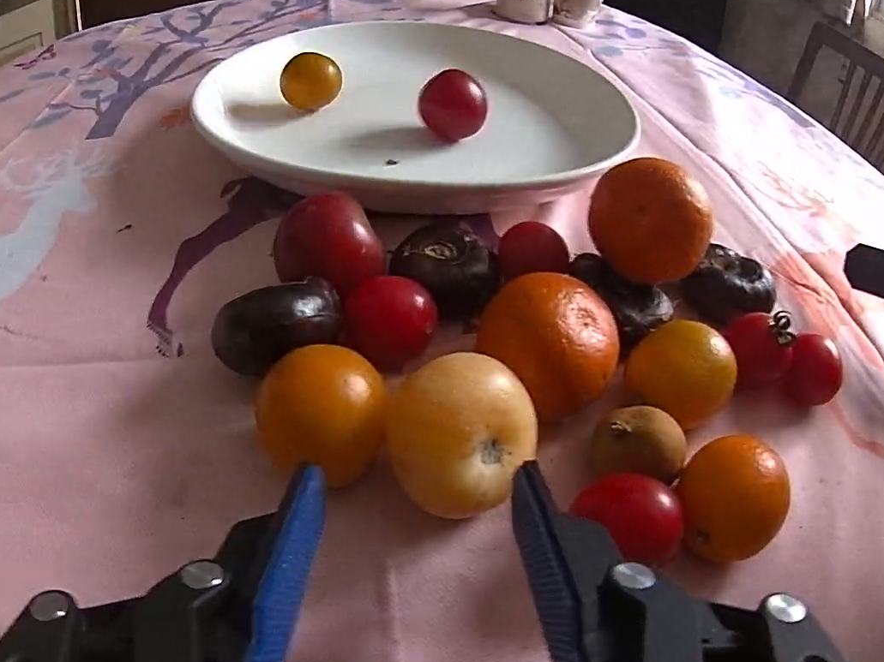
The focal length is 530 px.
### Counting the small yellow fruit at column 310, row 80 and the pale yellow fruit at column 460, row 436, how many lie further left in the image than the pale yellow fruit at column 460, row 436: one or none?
one

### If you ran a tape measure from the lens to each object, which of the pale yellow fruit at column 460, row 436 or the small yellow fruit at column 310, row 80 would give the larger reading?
the small yellow fruit

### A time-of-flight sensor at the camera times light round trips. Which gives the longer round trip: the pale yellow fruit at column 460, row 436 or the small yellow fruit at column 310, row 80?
the small yellow fruit

